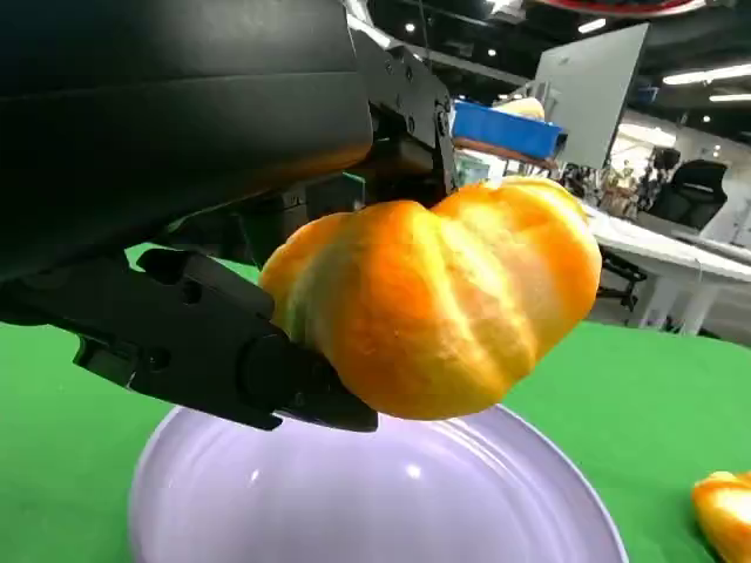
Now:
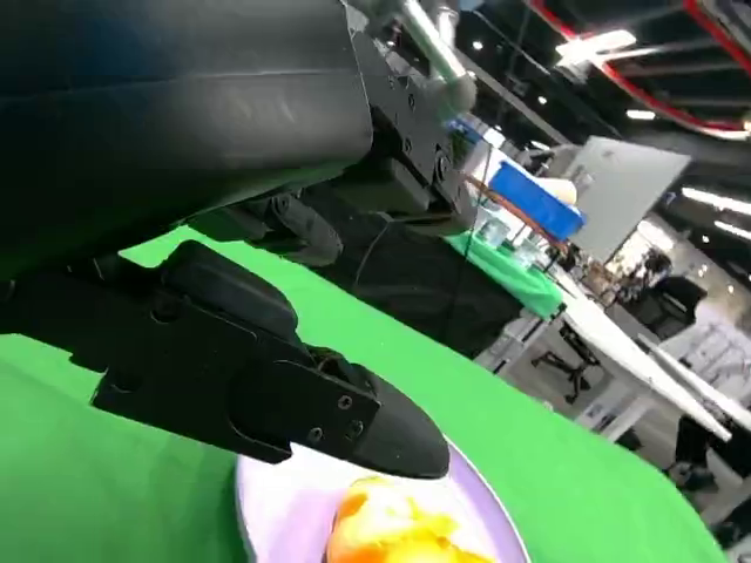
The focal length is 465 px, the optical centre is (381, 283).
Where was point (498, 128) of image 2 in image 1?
[462, 97]
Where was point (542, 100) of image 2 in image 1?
[492, 52]
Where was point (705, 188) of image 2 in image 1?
[686, 69]
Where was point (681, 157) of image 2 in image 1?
[635, 30]
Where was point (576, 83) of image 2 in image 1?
[518, 23]
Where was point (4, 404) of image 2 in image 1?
out of view
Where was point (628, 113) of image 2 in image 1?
[580, 29]
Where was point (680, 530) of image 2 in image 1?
out of view
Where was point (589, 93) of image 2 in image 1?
[534, 26]
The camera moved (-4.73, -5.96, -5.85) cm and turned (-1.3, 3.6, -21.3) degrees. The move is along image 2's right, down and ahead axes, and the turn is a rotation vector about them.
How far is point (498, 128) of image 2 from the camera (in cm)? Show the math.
In image 1: (462, 97)
Lens distortion: small
With the camera's turn undone = (462, 97) rotated by (1.3, -3.6, 21.3) degrees = (497, 124)
Disparity in y = 124 - 128 = -4 px, too small to triangulate
Depth by eye ≈ 560.1 cm
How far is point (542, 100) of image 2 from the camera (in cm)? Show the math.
In image 1: (492, 52)
Lens distortion: small
With the camera's turn undone = (492, 52) rotated by (1.3, -3.6, 21.3) degrees = (540, 94)
Disparity in y = 94 - 100 = -6 px, too small to triangulate
Depth by eye ≈ 556.8 cm
